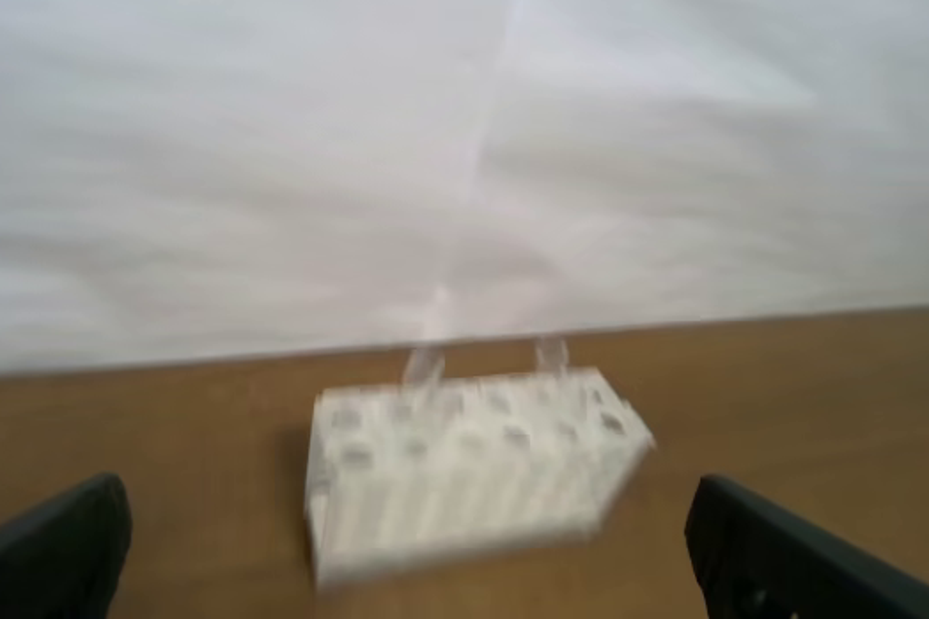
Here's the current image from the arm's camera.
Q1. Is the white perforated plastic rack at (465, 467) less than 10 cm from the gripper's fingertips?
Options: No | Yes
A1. No

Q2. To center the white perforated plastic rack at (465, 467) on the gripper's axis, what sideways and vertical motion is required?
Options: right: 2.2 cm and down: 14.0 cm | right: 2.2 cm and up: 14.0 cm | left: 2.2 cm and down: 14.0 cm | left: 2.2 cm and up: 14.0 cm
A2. right: 2.2 cm and down: 14.0 cm

